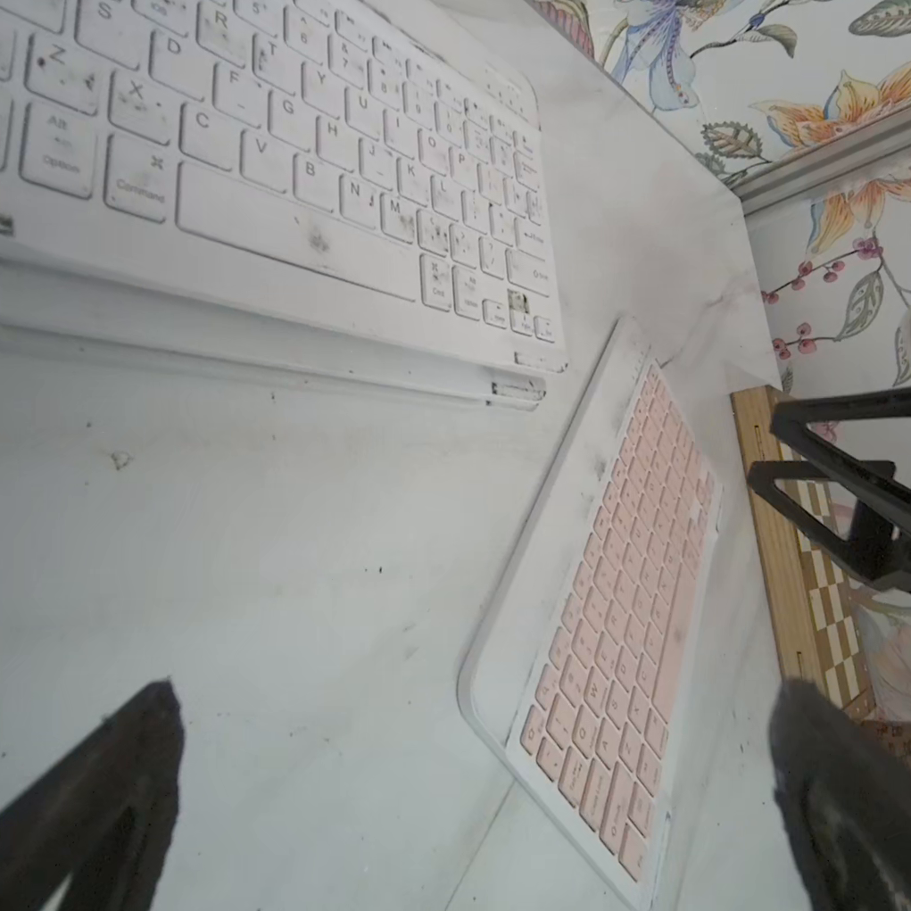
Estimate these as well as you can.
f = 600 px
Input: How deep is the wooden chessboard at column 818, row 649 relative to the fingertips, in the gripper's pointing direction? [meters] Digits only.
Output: 0.237
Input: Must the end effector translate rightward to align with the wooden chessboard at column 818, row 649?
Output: yep
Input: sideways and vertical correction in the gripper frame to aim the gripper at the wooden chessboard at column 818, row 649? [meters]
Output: right 0.241; down 0.266
